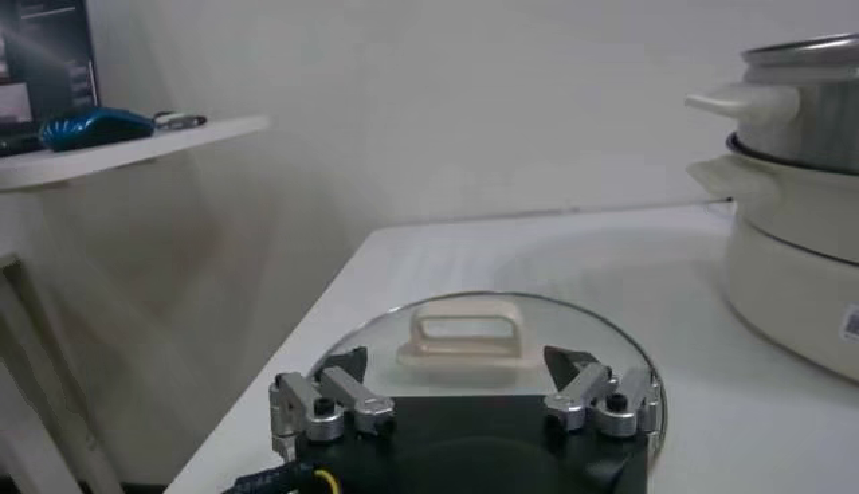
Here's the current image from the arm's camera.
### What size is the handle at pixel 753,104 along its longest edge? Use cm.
8.0 centimeters

